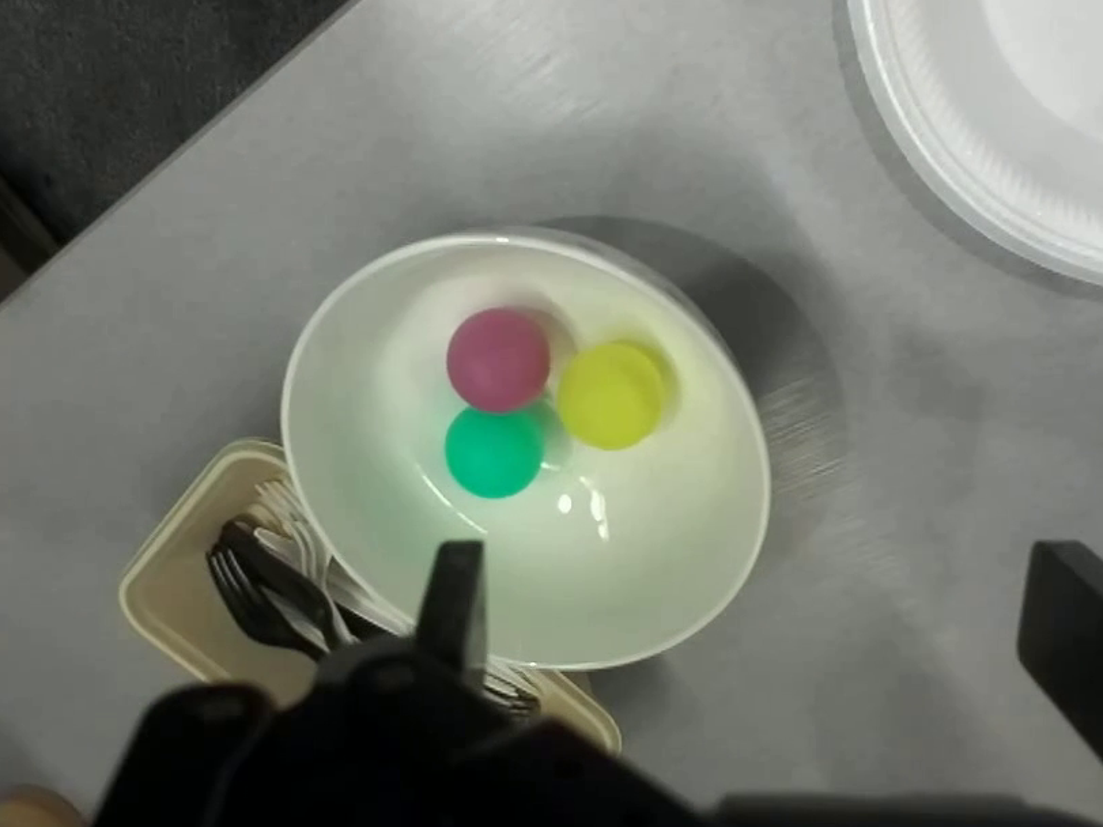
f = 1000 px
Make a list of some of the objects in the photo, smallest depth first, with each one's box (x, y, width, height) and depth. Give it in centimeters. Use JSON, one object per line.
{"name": "yellow ball", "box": [555, 341, 113, 109], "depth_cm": 36.5}
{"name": "pink ball", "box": [446, 309, 105, 103], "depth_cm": 37.4}
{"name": "green ball", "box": [445, 408, 100, 91], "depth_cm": 38.5}
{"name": "white bowl", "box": [283, 230, 487, 439], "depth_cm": 41.1}
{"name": "beige tray", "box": [120, 439, 502, 315], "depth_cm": 49.0}

